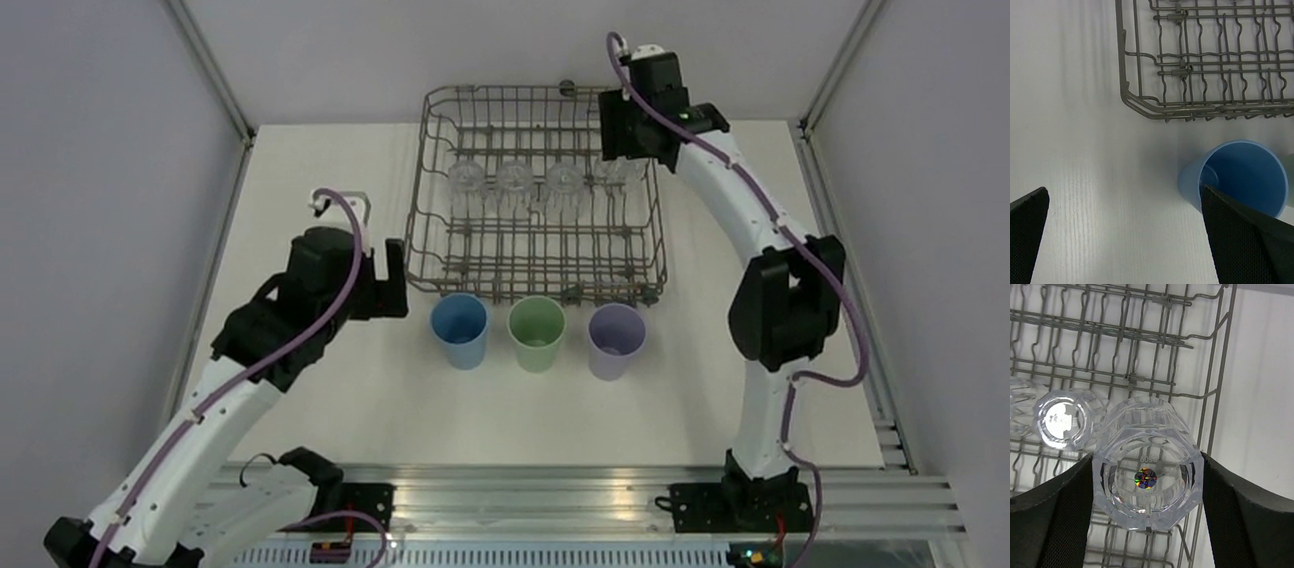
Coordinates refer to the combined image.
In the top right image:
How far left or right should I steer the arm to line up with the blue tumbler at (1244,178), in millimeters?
138mm to the right
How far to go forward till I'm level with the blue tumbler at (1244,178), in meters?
0.091m
